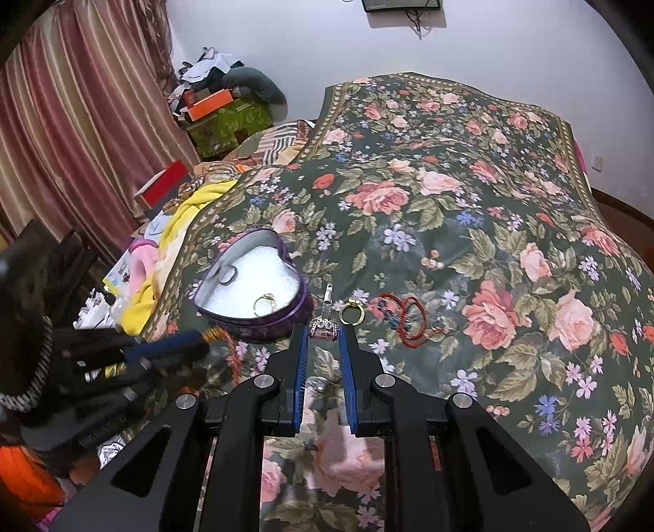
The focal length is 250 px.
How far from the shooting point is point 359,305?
0.202m

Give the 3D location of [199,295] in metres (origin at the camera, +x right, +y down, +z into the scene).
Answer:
(-0.109, 0.022, 0.211)

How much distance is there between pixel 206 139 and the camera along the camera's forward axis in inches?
56.36

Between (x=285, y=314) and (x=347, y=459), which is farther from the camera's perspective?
(x=285, y=314)

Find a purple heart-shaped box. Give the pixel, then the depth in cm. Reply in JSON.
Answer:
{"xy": [253, 287], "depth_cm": 21.2}

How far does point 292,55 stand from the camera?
1.163 metres

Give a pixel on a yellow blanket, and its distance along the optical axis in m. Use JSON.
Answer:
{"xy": [180, 229], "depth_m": 0.408}

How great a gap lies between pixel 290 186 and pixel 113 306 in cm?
48.6

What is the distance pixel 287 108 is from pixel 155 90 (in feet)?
3.360

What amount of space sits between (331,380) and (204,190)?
0.484 metres

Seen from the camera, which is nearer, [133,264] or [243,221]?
[243,221]

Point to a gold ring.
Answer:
(352, 314)

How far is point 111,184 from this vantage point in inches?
46.26

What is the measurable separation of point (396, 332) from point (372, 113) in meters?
0.575

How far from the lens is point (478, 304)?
0.171 m

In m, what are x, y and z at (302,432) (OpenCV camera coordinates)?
(-0.011, 0.111, 0.148)

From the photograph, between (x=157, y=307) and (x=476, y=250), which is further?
(x=157, y=307)

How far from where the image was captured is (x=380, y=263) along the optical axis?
21.3 centimetres

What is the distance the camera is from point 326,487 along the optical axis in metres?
0.118

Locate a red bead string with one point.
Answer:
(410, 319)

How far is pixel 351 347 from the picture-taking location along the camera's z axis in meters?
0.101

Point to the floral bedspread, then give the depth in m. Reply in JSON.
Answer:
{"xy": [490, 246], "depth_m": 0.181}
